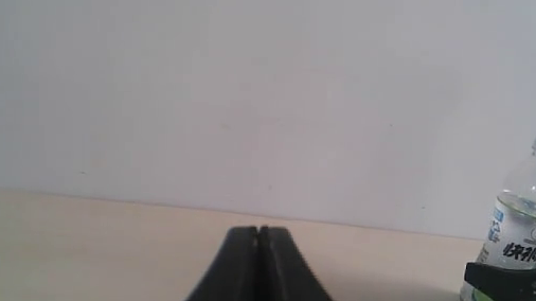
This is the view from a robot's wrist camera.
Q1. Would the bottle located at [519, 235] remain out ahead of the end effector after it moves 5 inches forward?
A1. Yep.

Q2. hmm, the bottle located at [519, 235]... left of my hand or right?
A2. Right.

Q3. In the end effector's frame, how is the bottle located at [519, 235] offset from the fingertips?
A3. Right: 9.4 inches / down: 7.6 inches / forward: 12.5 inches.

